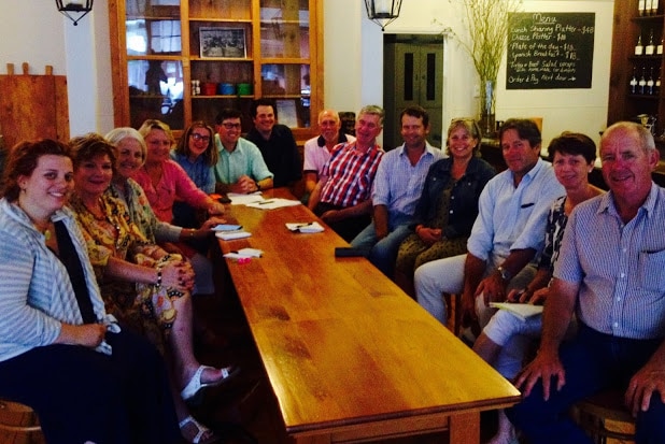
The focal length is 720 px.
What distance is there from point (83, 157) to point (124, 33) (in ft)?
11.2

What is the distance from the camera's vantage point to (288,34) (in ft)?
20.6

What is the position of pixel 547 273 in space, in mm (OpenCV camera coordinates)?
(847, 204, 2834)

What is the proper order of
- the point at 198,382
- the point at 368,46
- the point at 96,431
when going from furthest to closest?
the point at 368,46 → the point at 198,382 → the point at 96,431

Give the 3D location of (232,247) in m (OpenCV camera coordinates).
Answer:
(-0.44, 0.12, 3.20)

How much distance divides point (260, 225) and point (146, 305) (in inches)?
38.9

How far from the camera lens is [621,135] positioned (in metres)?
2.30

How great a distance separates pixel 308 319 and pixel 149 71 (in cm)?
436

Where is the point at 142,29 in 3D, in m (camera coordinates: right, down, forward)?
(-1.58, -1.60, 5.98)

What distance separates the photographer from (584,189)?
8.98 feet

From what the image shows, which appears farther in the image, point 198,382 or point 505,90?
point 505,90

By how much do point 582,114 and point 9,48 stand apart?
18.7ft

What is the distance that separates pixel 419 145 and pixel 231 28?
2756 mm

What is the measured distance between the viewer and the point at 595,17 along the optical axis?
746 centimetres

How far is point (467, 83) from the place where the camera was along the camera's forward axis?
7285 millimetres

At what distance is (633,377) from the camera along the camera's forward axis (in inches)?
81.7

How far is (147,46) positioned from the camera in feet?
19.7

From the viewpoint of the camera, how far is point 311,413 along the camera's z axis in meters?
1.66

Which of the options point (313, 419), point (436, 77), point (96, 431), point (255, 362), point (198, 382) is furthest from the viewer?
point (436, 77)

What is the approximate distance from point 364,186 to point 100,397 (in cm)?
264

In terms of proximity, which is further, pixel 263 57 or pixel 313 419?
pixel 263 57

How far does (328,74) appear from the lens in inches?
255
